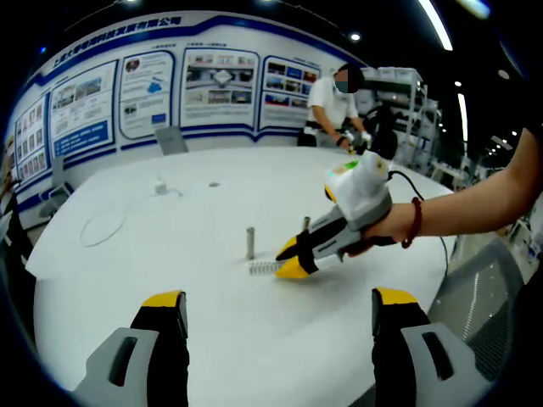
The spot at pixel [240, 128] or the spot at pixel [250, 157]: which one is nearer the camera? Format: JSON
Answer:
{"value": "spot at pixel [250, 157]"}
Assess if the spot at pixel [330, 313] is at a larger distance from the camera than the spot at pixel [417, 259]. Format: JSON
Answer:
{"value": false}
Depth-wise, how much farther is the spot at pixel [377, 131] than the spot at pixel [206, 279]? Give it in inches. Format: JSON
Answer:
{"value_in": 70.3}
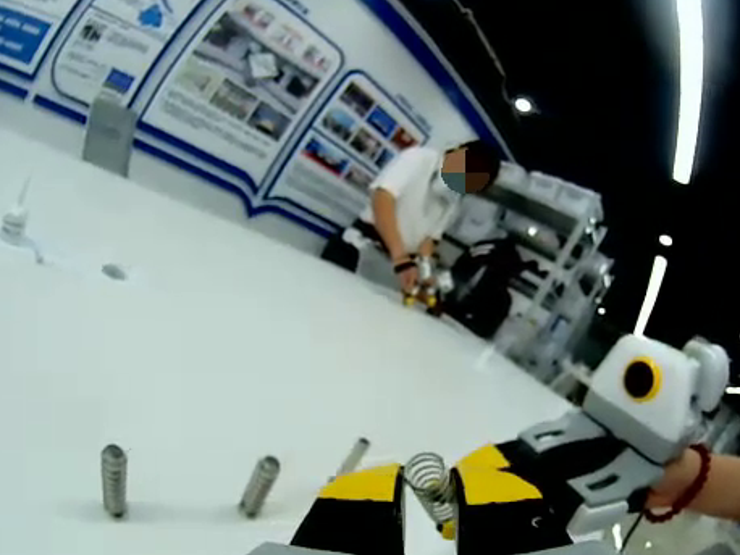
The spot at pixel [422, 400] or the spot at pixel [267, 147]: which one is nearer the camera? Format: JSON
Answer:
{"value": "spot at pixel [422, 400]"}
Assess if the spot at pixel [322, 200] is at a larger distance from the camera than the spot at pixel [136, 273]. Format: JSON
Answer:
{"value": true}
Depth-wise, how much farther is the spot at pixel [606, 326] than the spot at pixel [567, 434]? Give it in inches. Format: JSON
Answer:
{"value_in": 183.9}
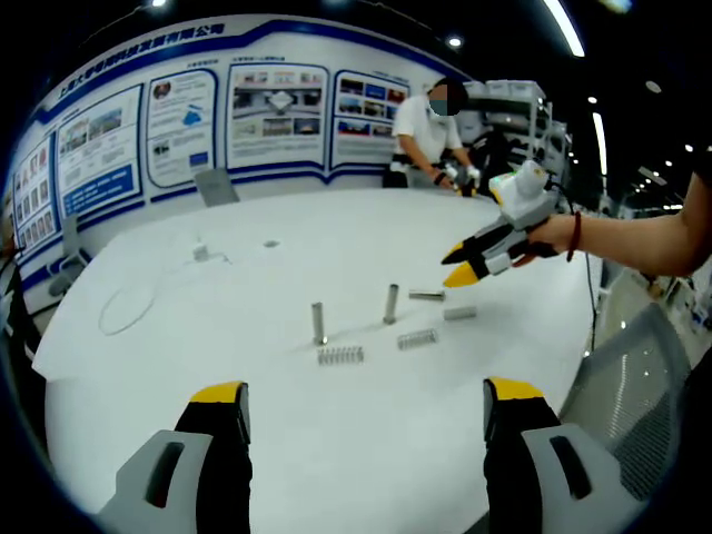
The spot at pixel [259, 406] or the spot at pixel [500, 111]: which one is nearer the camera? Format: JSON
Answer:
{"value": "spot at pixel [259, 406]"}
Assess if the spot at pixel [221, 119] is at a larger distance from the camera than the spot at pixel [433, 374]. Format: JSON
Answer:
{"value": true}
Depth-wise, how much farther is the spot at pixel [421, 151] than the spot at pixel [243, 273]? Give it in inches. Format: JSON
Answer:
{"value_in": 34.8}
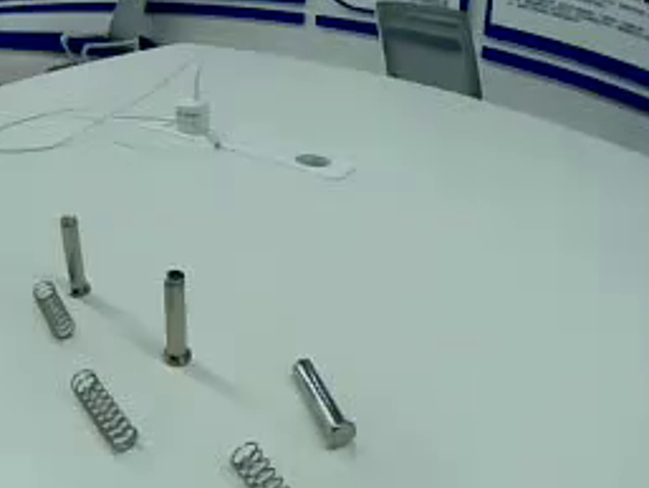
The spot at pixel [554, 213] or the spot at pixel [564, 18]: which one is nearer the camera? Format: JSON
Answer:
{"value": "spot at pixel [554, 213]"}
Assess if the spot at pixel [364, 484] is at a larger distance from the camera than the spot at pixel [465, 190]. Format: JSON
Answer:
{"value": false}
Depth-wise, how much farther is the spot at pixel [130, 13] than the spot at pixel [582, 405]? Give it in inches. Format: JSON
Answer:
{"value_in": 88.9}
